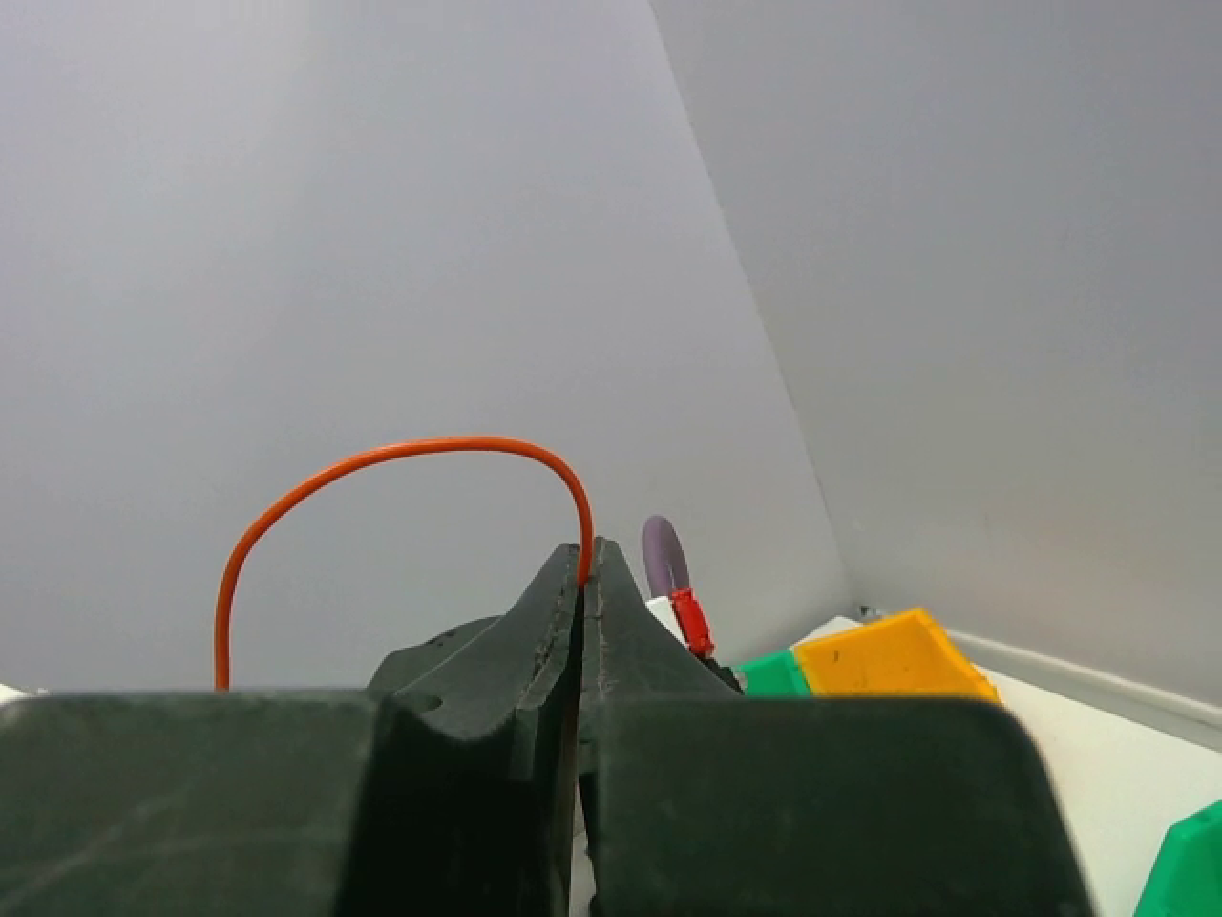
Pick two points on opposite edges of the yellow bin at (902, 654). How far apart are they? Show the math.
Real span ≈ 14.0 cm
Opposite edges: (795, 649), (963, 656)
Span in the image = √((963 − 795)² + (656 − 649)²) = 168 px
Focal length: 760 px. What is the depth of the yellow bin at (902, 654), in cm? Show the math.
Distance from the camera = focal length × real span / span in the image = 760 × 14.0 / 168 = 63.3 cm
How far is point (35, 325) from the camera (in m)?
0.564
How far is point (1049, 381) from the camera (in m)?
0.561
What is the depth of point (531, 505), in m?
0.730
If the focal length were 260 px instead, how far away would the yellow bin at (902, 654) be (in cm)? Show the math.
Distance from the camera = focal length × real span / span in the image = 260 × 14.0 / 168 = 21.7 cm
